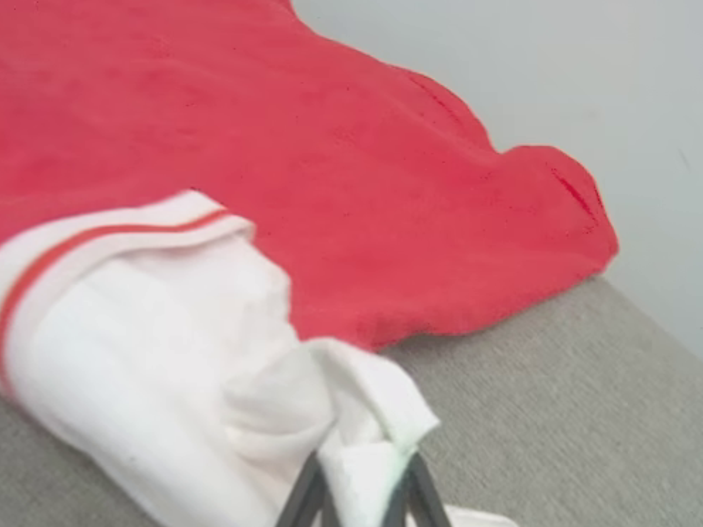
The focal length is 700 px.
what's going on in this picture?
a gripper is holding a piece of white fabric with a red stripe, with a red cloth lying behind it on a grey textured surface.
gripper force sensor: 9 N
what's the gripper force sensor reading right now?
the gripper force sensor reads 9 N.
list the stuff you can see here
a white cloth with a red stripe, a red cloth, dark gripper tips, a grey textured surface and a pale plain background.
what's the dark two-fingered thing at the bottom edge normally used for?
gripping and picking things up
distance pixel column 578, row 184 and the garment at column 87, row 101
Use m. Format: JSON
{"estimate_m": 0.235}
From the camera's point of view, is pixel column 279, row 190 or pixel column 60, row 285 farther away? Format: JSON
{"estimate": "pixel column 279, row 190"}
